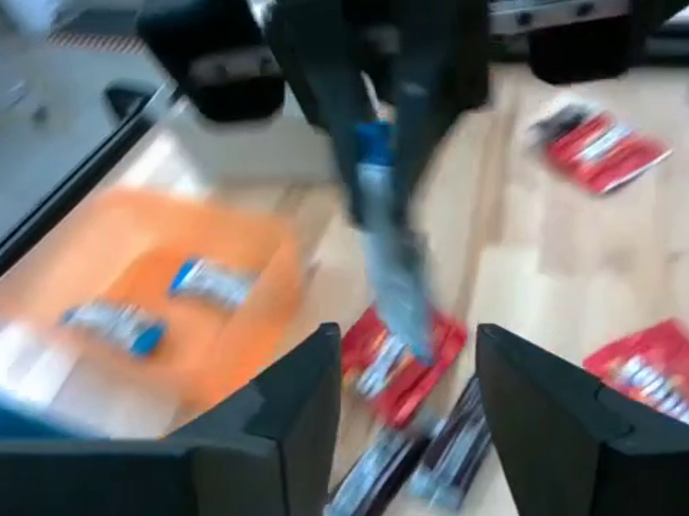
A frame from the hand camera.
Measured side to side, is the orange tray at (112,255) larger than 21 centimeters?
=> No.
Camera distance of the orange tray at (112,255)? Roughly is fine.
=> Roughly 0.39 meters.
